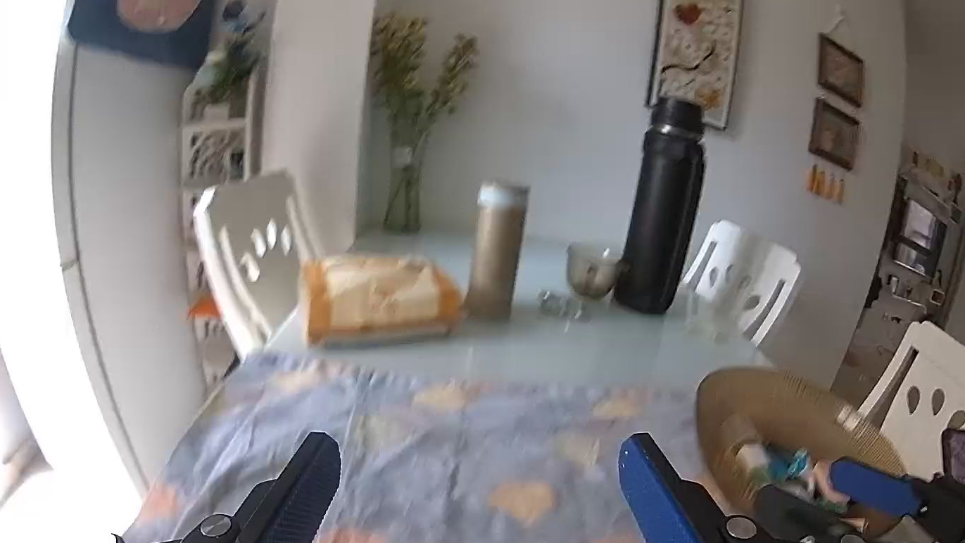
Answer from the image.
Prompt: To stack the bagged loaf located at (375, 296) on top of the tall black flask located at (664, 205), which way across the picture must the bagged loaf located at (375, 296) be moved, right or left?
Response: right

Prompt: If I tell someone standing where the camera is to look right of the bagged loaf located at (375, 296) to find the tall black flask located at (664, 205), is that correct advice?
Response: yes

Prompt: Moving sideways at a steady speed, the round woven basket located at (783, 395) would exit the picture quickest by heading which way, left or right?
Response: right

